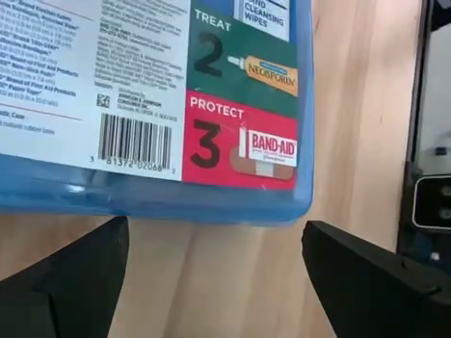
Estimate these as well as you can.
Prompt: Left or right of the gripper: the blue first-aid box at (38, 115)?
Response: left

